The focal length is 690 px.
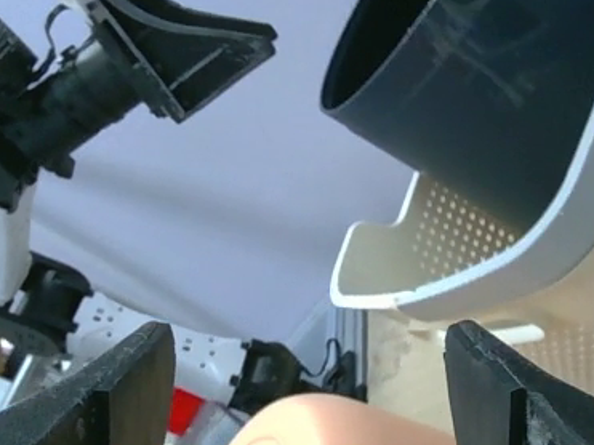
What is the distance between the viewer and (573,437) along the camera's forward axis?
8.0cm

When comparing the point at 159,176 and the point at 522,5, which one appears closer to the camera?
the point at 522,5

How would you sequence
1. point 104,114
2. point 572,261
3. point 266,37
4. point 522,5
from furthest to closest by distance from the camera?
point 104,114, point 266,37, point 522,5, point 572,261

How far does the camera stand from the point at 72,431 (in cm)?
8.7

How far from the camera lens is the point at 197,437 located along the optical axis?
1550mm

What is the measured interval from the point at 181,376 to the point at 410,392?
0.26 m

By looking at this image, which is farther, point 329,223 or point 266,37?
point 329,223

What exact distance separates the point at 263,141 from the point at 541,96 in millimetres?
638

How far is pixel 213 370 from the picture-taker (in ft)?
2.54

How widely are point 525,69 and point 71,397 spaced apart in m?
0.32

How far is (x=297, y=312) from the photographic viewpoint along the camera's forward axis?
3.777 feet

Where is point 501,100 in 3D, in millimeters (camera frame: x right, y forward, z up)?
(111, 375, 66)

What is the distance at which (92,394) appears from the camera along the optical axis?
0.325 ft

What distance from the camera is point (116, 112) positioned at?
53.8cm

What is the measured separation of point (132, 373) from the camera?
11.3cm

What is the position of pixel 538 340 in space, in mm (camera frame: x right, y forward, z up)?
(132, 371, -64)

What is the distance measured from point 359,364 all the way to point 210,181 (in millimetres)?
350

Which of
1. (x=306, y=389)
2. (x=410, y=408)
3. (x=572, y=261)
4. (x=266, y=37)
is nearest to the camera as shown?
(x=572, y=261)

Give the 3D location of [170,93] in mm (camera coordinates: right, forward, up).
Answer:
(-88, 489, 89)

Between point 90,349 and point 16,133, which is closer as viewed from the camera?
point 16,133

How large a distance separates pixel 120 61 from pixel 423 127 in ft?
0.74

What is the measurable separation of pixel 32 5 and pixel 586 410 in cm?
98.2

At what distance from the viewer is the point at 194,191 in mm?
1040
